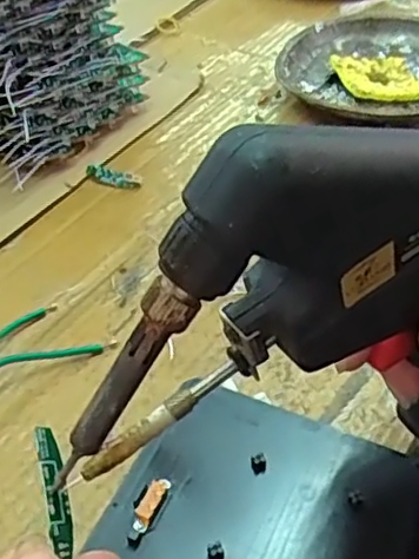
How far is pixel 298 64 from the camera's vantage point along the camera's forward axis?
1.811 ft

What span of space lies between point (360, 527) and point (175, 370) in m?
0.111

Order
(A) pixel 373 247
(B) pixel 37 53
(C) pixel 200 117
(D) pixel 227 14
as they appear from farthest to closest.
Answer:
(D) pixel 227 14 > (C) pixel 200 117 > (B) pixel 37 53 > (A) pixel 373 247

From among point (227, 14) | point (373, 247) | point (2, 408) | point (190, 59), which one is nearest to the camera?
point (373, 247)

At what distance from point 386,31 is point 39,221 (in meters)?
0.317

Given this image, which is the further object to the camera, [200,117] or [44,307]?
[200,117]

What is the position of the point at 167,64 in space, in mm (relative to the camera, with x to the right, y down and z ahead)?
(-34, -175, 584)

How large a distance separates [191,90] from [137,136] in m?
0.071

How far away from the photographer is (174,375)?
1.180 feet

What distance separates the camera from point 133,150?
505 mm

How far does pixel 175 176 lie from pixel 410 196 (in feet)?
1.011

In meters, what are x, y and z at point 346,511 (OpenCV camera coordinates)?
(0.054, 0.092, 0.303)

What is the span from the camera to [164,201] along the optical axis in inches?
18.08

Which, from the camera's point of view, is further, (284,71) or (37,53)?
(284,71)

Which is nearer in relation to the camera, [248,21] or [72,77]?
[72,77]

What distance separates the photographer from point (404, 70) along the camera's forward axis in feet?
1.781

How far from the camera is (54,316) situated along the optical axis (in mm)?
390

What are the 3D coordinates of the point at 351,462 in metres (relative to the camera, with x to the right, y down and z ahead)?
(0.058, 0.076, 0.316)

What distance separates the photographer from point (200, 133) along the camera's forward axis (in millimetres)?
517

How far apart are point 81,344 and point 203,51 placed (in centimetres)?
33.2

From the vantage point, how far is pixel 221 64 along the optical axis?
58.5 cm

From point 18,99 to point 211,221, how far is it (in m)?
0.324

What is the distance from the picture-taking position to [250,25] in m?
0.638
